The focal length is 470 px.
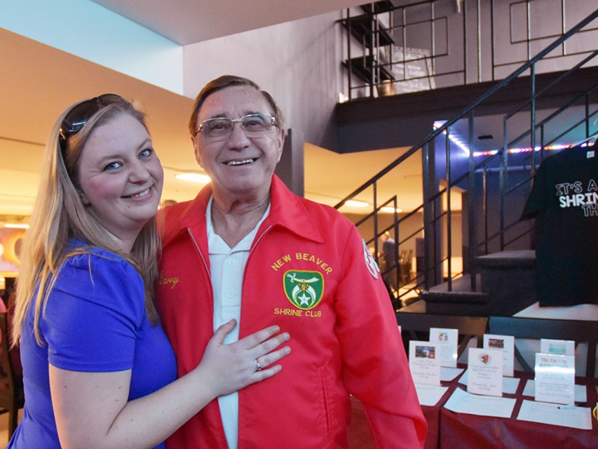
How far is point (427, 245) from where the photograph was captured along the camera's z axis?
12.7 ft

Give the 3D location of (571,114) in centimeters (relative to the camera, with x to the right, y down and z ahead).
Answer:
(275, -111, 484)

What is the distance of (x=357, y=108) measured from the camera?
577cm

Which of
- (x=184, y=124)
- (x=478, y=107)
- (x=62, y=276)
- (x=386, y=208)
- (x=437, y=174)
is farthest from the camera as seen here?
(x=386, y=208)

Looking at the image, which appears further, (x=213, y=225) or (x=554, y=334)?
(x=554, y=334)

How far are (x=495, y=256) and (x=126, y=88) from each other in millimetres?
2667

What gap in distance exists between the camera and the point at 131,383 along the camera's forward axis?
3.49 ft

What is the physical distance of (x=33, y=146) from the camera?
482 centimetres

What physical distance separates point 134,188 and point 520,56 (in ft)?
30.9

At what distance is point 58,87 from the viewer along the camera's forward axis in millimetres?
2990

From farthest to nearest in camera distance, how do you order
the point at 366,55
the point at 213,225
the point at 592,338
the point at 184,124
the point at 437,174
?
the point at 366,55, the point at 437,174, the point at 184,124, the point at 592,338, the point at 213,225

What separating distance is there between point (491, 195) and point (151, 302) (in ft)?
21.3

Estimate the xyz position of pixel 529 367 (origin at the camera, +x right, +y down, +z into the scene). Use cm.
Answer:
(116, 72, 240)

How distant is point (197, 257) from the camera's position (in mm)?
1290

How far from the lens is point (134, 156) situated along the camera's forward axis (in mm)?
1123

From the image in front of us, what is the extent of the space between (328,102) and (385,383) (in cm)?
494

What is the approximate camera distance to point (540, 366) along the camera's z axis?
6.10 ft

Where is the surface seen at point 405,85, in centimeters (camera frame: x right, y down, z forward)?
(169, -220, 753)

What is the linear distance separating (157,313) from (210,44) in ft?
9.56

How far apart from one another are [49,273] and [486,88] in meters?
4.87

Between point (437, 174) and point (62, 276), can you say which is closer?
point (62, 276)

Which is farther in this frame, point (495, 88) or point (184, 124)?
point (184, 124)

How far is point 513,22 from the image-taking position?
27.7ft
